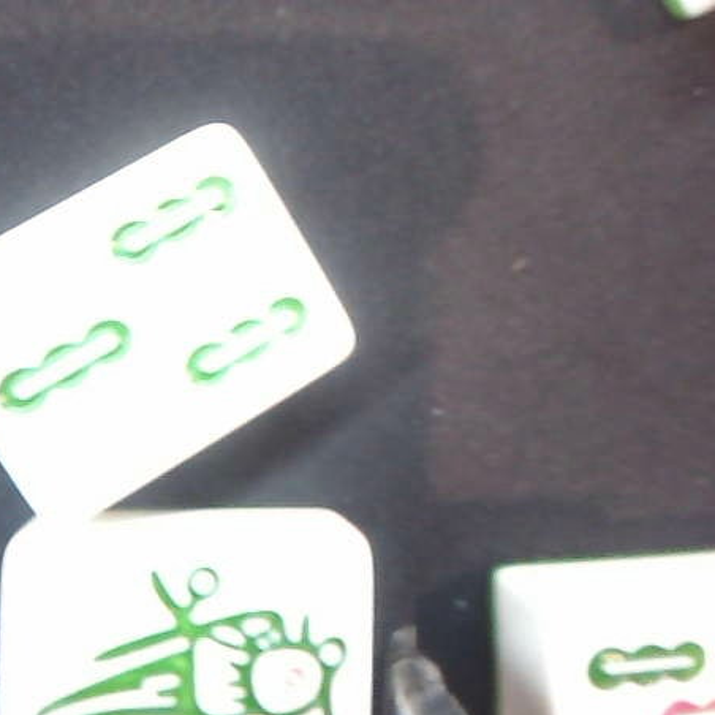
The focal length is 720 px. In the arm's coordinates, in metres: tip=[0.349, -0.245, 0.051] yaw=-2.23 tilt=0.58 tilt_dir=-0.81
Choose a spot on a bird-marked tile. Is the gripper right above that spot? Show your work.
Bird-marked tile: pixel (190, 649)
Going straight down, the gripper lands at: (202, 669)
Offset right in the picture ~ -0.002 m
Offset up in the picture ~ 0.006 m
Picture right, in the arm's axes = (cos(yaw), sin(yaw)) = (cos(-2.23), sin(-2.23)) = (-0.612, -0.790)
Picture up, in the arm's axes = (-sin(yaw), cos(yaw)) = (0.790, -0.612)
Move = offset right * picture right + offset up * picture up = -0.002 * (-0.612, -0.790) + 0.006 * (0.790, -0.612) = (0.006, -0.002) m
Target = tip + move = (0.349, -0.245) + (0.006, -0.002) = (0.355, -0.247) m
Distance to move = sqrt(0.006**2 + (-0.002)**2) = 0.006 m
Lined up (within 0.02 m)? 0.006 < 0.02, so yes
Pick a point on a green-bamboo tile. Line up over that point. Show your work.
Green-bamboo tile: pixel (133, 318)
Going straight down, the gripper lands at: (202, 669)
Offset right in the picture ~ -0.010 m
Offset up in the picture ~ 0.044 m
Picture right, in the arm's axes = (cos(yaw), sin(yaw)) = (cos(-2.23), sin(-2.23)) = (-0.612, -0.790)
Picture up, in the arm's axes = (-sin(yaw), cos(yaw)) = (0.790, -0.612)
Move = offset right * picture right + offset up * picture up = -0.010 * (-0.612, -0.790) + 0.044 * (0.790, -0.612) = (0.041, -0.019) m
Target = tip + move = (0.349, -0.245) + (0.041, -0.019) = (0.390, -0.264) m
Distance to move = sqrt(0.041**2 + (-0.019)**2) = 0.045 m
Lined up already (within 0.02 m)? 0.045 >= 0.02, so no
